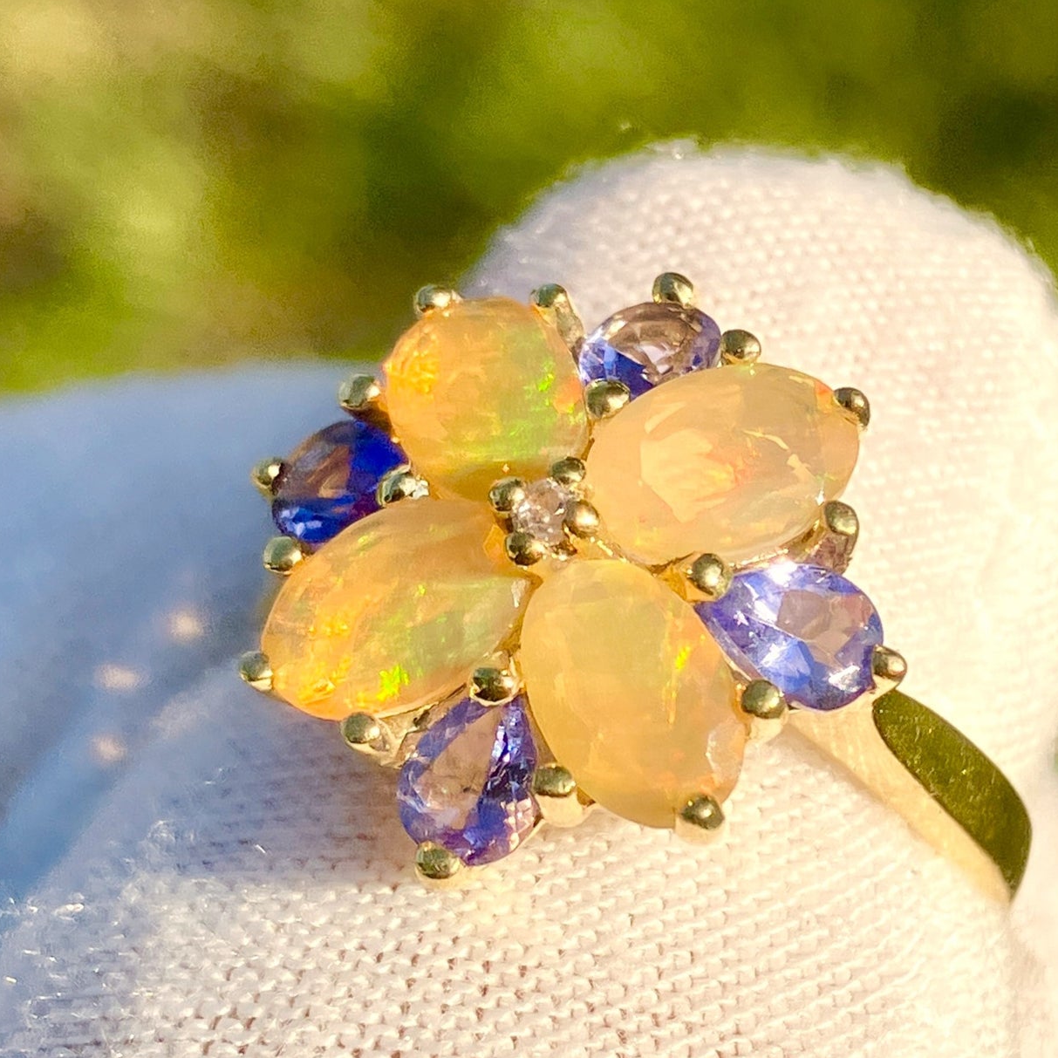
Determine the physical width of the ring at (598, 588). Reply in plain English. In reality, the ring at (598, 588) is 1.6 centimetres wide.
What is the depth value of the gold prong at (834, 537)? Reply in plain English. The range from the camera to the gold prong at (834, 537) is 4.8 centimetres.
